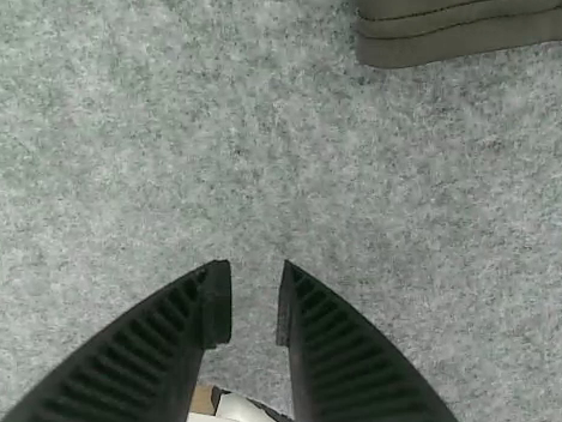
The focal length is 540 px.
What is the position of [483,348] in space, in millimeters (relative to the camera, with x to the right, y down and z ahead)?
(95, 64, 259)

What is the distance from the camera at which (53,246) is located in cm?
23.6

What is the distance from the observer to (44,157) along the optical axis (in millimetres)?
219

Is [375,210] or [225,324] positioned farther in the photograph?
[375,210]

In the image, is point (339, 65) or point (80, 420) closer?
point (80, 420)

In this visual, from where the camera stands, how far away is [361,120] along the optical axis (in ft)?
0.70

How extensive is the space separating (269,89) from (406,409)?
15.0 centimetres

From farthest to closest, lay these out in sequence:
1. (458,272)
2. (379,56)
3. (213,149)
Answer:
(458,272) > (213,149) > (379,56)

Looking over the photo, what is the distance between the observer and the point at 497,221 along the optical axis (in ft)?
0.77

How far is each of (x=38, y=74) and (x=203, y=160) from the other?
2.80 inches

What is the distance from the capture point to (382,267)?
0.24 metres

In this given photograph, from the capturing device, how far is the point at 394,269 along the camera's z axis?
0.24 m

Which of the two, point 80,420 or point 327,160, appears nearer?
point 80,420

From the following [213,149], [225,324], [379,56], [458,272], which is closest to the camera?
[225,324]

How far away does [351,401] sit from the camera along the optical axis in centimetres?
8.5

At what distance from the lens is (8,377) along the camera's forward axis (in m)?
0.27

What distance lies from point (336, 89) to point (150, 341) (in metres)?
0.14

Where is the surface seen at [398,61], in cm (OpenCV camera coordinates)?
(4.1, -5.2, 18.9)

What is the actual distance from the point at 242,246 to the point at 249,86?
69mm

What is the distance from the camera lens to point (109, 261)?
9.34 inches

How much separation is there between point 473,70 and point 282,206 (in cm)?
9.3

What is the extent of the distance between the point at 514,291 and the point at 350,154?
101 millimetres

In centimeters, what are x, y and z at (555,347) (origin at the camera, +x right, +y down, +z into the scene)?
(12.8, 6.3, 26.0)
